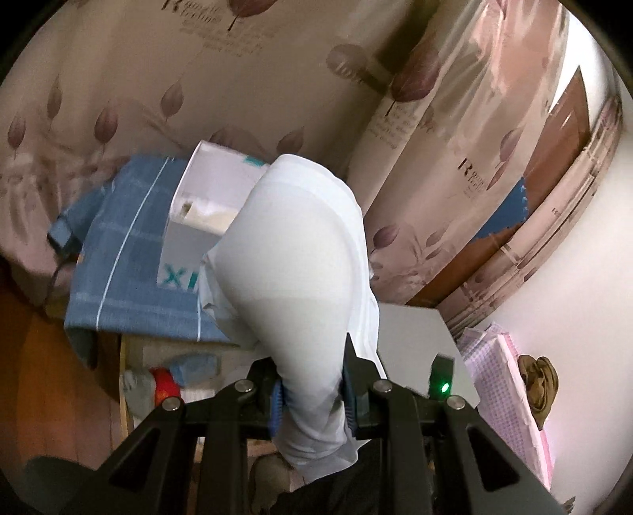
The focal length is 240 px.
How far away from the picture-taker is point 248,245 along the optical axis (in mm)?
104

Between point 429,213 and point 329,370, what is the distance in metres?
0.610

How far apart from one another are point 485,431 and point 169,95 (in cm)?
61.5

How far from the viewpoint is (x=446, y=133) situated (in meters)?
0.430

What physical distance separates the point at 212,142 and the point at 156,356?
0.481 metres

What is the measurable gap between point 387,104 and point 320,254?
394 mm

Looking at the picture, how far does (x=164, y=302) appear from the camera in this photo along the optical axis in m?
0.257

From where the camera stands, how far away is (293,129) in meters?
0.465

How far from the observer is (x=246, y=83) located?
1.182ft

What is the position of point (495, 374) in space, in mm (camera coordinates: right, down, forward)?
(971, 537, 929)

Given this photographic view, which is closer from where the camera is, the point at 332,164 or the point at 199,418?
the point at 199,418

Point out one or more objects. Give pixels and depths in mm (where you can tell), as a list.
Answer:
- blue checked cloth [130, 269]: 253 mm
- shoe box [201, 221]
- white underwear [297, 269]: 100 mm
- open drawer [231, 360]: 490 mm

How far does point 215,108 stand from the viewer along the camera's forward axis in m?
0.396

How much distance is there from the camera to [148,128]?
14.84 inches

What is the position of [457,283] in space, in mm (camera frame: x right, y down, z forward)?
(1006, 70, 1465)

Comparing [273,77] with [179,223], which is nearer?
[179,223]

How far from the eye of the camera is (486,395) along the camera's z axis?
0.931 metres

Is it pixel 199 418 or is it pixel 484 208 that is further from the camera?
pixel 484 208
